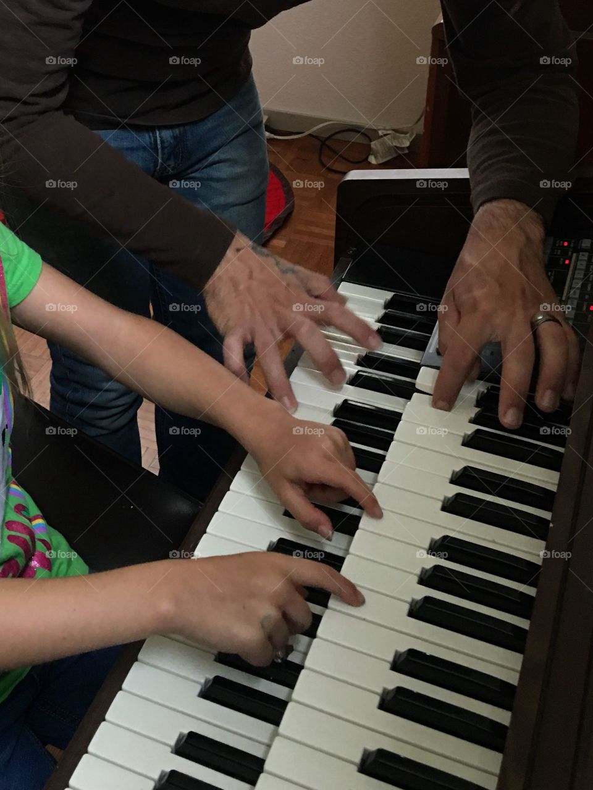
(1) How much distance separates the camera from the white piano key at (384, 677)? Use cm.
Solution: Roughly 67.0 cm.
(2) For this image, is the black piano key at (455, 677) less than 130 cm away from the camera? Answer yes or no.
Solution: Yes.
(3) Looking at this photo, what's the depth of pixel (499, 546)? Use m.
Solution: Roughly 0.720 m.
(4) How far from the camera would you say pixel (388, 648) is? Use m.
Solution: Roughly 0.680 m.
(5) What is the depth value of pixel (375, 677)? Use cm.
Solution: Roughly 67.0 cm.
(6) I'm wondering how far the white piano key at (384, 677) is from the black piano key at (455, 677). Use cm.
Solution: Roughly 4.3 cm.
